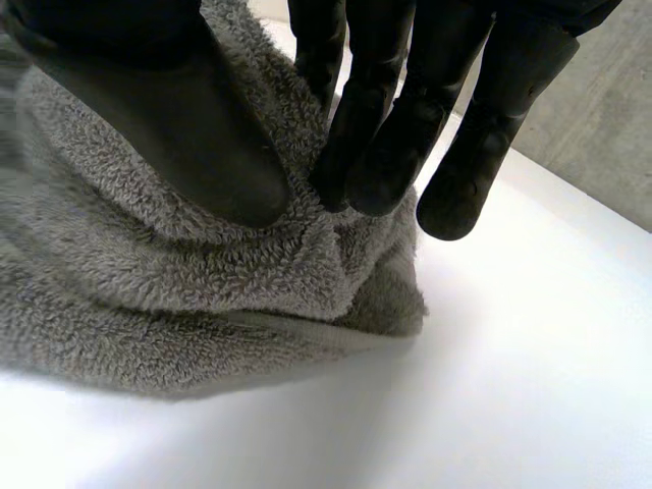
How much is the distance from the spot at pixel (530, 405) to the spot at pixel (546, 385) (centimetres)? Answer in a sentence.
From the spot at pixel (530, 405) to the spot at pixel (546, 385) it is 2.3 cm.
How far apart are the spot at pixel (268, 431) and the spot at pixel (105, 425) in real space, point to point (centimetres)? Answer in a sentence.
From the spot at pixel (268, 431) to the spot at pixel (105, 425) it is 5.5 cm.
Work out how far the spot at pixel (530, 130) is from the spot at pixel (370, 364). Measure in centimetres. Answer in a sentence.
The actual distance between the spot at pixel (530, 130) and the spot at pixel (370, 364) is close to 53.8 cm.
Give me the range from the camera to the spot at pixel (546, 385). Measure in centimetres. Answer in a sentence.
The spot at pixel (546, 385) appears at a camera distance of 20.8 cm.
If I'm looking through this camera, how far away is the spot at pixel (370, 364) (centimetres)? Answer in a sentence.
The distance between the camera and the spot at pixel (370, 364) comes out to 18.0 cm.
